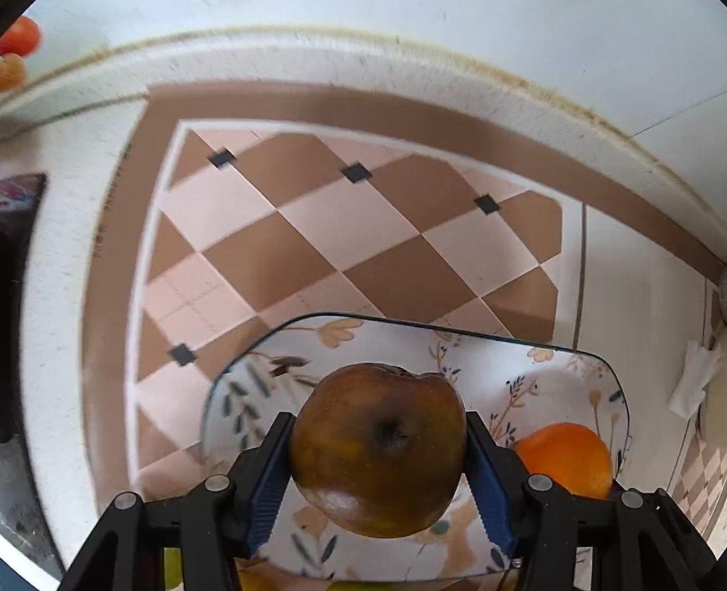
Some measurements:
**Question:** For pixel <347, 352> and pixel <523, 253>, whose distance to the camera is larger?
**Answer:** Probably pixel <523, 253>.

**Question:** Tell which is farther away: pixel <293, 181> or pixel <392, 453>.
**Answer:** Pixel <293, 181>, it's more distant.

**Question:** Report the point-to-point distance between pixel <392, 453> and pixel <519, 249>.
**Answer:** ~159mm

